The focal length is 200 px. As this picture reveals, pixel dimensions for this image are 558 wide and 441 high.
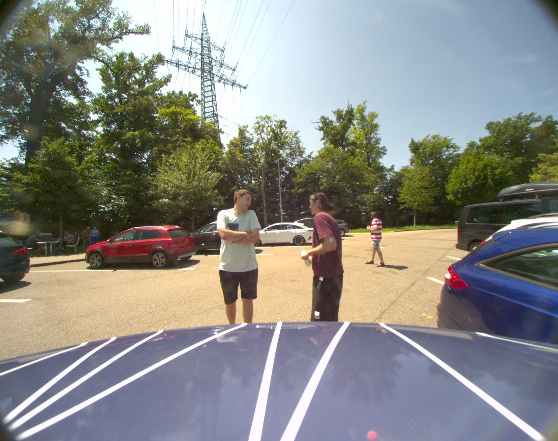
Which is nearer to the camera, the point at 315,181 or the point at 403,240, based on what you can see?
the point at 403,240

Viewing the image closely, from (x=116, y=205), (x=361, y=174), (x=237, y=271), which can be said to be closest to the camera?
(x=237, y=271)

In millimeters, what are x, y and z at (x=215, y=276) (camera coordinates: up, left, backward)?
(-646, 729, -2279)

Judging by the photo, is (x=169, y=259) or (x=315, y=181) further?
(x=315, y=181)

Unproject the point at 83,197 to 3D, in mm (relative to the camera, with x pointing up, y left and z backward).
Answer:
(1404, 12156, -12490)

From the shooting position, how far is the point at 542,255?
53.2 inches

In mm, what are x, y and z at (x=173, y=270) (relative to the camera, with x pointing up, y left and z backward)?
(-1799, 3777, -7119)

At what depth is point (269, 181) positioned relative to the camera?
1180 inches

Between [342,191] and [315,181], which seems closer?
[315,181]

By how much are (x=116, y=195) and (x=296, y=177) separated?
22338 millimetres

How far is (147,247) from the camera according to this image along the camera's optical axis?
22.6ft

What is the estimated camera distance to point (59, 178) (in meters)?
12.0

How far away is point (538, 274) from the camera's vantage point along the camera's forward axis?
128 centimetres

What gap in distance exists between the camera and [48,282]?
6.17m

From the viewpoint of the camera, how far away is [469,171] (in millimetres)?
24761

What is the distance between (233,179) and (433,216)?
117 ft

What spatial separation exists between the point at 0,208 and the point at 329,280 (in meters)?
31.2

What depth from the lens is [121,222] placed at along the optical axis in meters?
20.0

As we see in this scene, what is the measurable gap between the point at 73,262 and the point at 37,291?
172 inches

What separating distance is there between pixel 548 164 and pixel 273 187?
2561 cm

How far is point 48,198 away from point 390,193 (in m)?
39.6

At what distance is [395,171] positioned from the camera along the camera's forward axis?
4280cm

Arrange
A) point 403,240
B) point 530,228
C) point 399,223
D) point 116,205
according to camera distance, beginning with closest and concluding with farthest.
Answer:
point 530,228 → point 403,240 → point 116,205 → point 399,223
